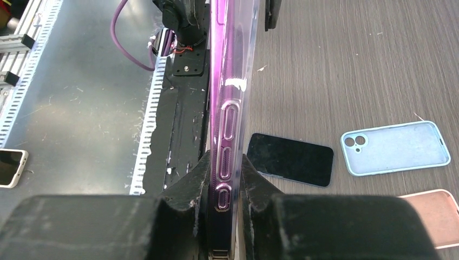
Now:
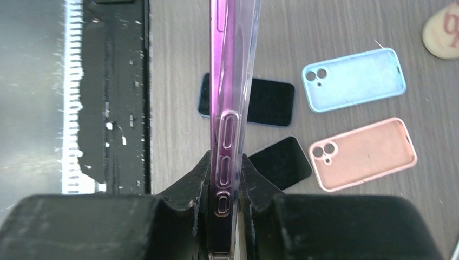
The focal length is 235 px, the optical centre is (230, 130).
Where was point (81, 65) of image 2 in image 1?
[155, 120]
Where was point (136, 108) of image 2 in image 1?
[192, 157]
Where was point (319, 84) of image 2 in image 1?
[358, 149]
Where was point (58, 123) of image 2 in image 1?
[131, 165]
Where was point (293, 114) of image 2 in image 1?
[332, 176]
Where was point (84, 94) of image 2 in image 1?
[154, 143]
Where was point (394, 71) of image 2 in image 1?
[437, 142]
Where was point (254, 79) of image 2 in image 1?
[295, 141]
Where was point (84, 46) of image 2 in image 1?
[160, 106]
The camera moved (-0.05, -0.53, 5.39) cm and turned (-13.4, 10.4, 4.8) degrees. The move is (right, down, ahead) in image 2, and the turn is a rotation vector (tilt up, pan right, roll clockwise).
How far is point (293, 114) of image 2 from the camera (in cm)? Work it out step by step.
Match in image 1: (332, 176)
Lens distortion: small
Without the rotation = (332, 176) rotated by (13.4, -10.4, -4.8) degrees = (284, 113)
Disparity in x = 284 - 293 = -9 px, too small to triangulate
Depth: about 36.5 cm
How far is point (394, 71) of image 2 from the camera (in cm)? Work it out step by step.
Match in image 1: (437, 142)
Lens distortion: small
Without the rotation = (437, 142) rotated by (13.4, -10.4, -4.8) degrees = (373, 74)
Disparity in x = 373 - 394 = -21 px
Pixels from centre = 373 - 230 = 143 px
Depth = (focal length * move right - pixels from centre * move ahead) / disparity = (235 * (-0.05) - 143 * 5.39) / (-21) = (-11.75 - 770.77) / (-21) = -782.52 / (-21) = 37.3 cm
